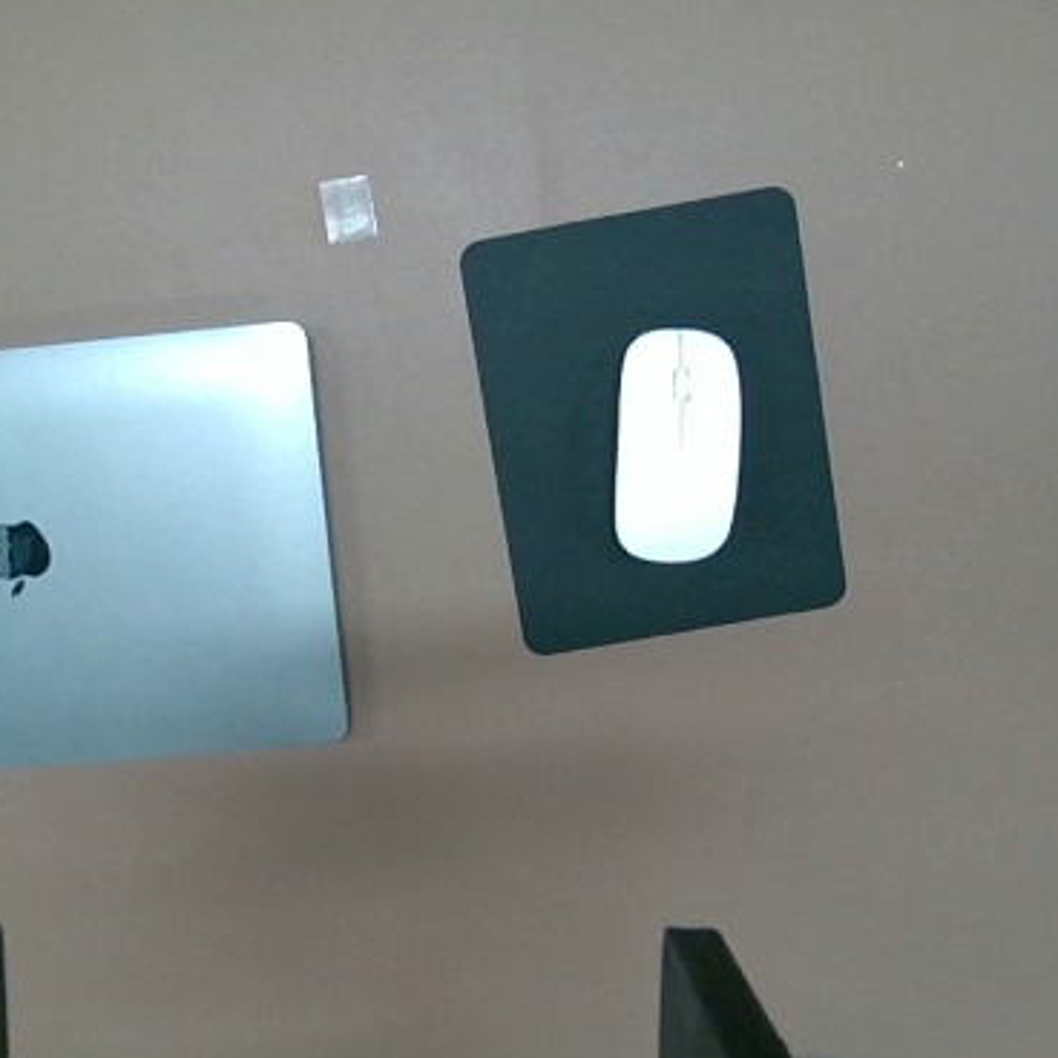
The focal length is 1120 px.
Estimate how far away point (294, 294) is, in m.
0.546
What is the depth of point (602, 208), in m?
0.538
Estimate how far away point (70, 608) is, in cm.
55.8
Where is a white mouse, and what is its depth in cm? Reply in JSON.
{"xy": [679, 383], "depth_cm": 54.2}
